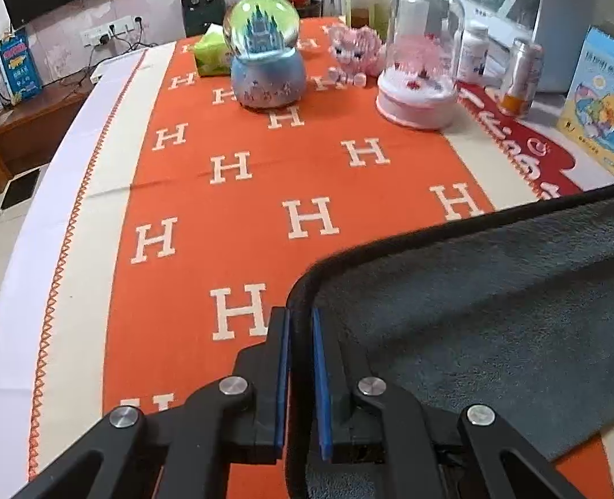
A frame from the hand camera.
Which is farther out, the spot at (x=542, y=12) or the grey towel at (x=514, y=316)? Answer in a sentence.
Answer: Measured from the camera, the farther of the spot at (x=542, y=12) and the grey towel at (x=514, y=316) is the spot at (x=542, y=12).
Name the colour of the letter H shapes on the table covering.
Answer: Cream or off-white
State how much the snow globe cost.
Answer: The photo can't show what the snow globe cost, so I can't tell.
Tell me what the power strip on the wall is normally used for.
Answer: It is used to supply electricity to several plugged-in devices.
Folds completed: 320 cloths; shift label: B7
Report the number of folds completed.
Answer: 320 cloths
